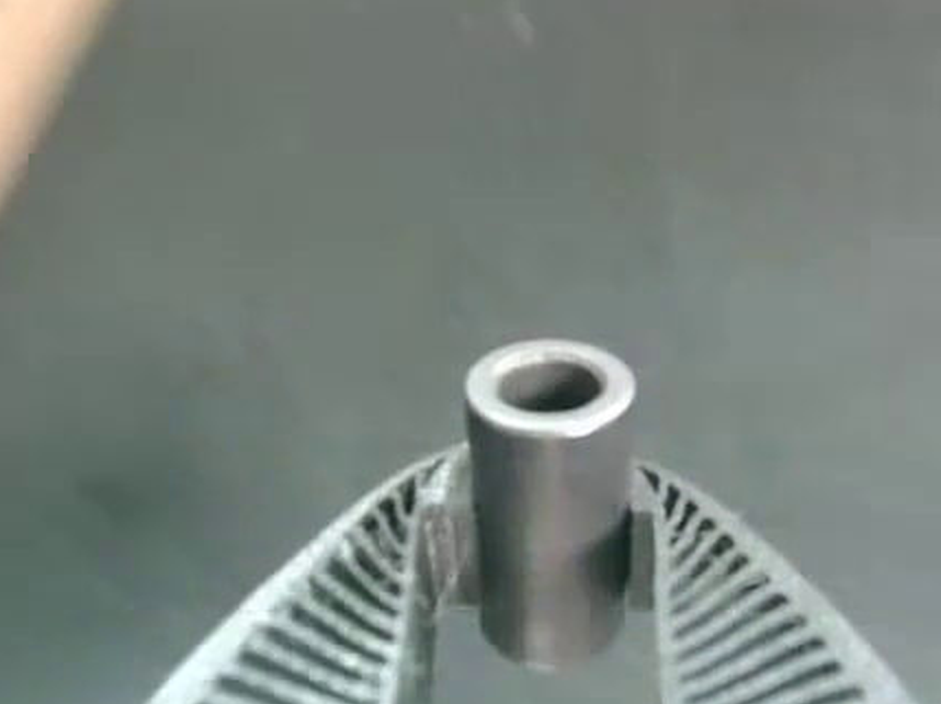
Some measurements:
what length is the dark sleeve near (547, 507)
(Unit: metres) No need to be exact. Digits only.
0.04
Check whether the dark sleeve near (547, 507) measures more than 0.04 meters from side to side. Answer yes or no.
no
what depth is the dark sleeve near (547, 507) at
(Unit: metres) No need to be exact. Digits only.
0.11
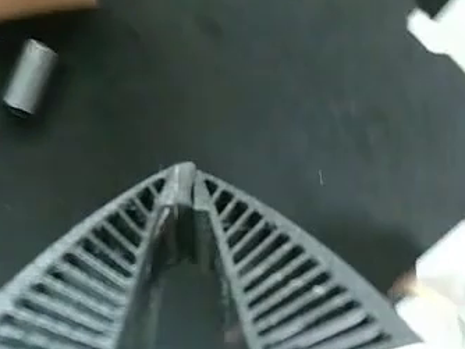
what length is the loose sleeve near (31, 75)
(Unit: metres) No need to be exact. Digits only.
0.04
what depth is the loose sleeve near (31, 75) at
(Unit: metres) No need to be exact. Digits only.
0.32
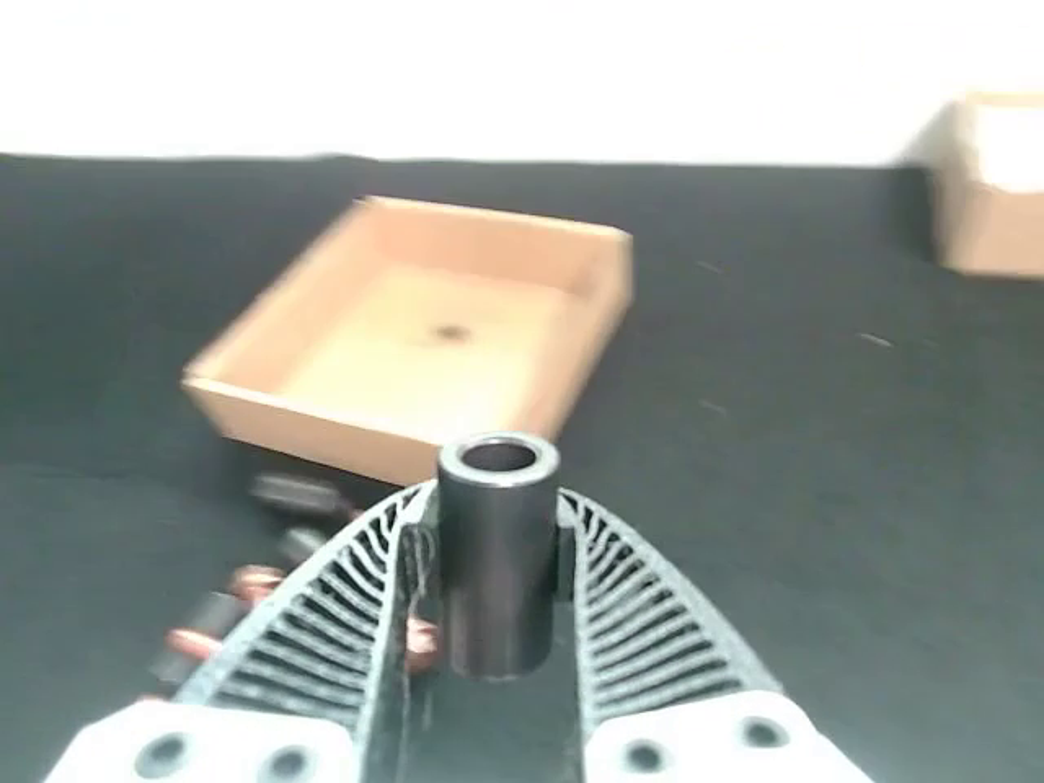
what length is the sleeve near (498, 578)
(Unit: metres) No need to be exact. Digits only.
0.04
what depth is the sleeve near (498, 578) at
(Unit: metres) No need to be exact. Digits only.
0.12
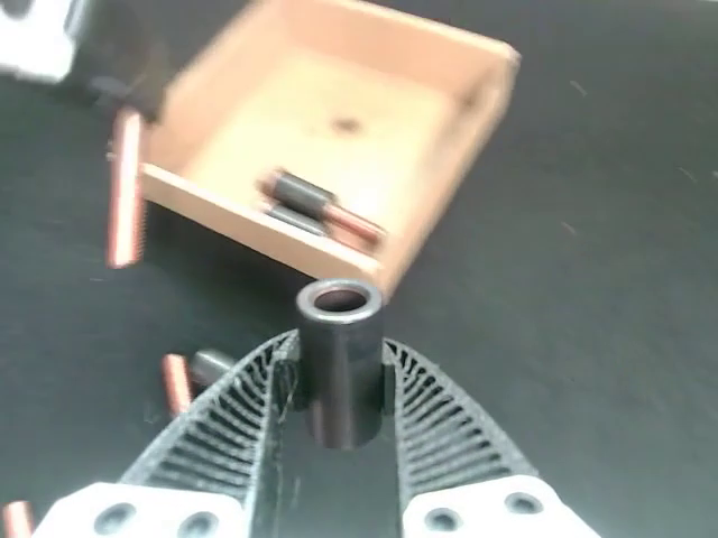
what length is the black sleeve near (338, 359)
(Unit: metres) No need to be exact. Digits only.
0.04
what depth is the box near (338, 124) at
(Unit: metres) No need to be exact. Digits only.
0.31
